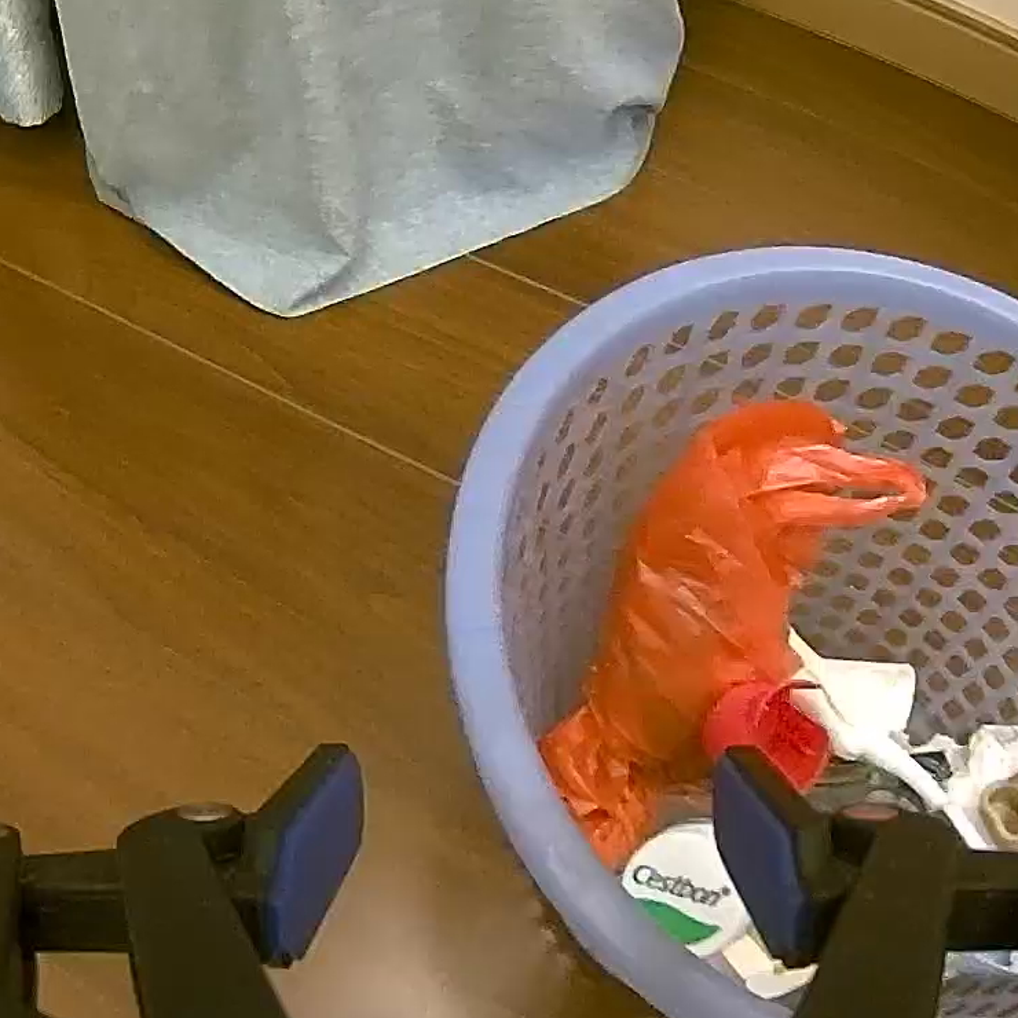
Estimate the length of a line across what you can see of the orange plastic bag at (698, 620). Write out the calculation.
Physical size ≈ 6.2 cm
Opposite edges: (619, 561), (779, 680)
Size in pixels = √((779 - 619)² + (680 - 561)²) = 199 px
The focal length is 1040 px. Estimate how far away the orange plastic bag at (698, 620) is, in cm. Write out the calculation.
Distance from the camera = focal length · physical size / size in pixels = 1040 · 6.2 / 199 = 32.4 cm
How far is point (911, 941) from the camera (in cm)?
7.7
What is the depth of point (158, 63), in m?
0.414
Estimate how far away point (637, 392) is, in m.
0.280
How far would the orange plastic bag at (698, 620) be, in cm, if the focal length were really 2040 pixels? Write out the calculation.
Distance from the camera = focal length · physical size / size in pixels = 2040 · 6.2 / 199 = 63.6 cm
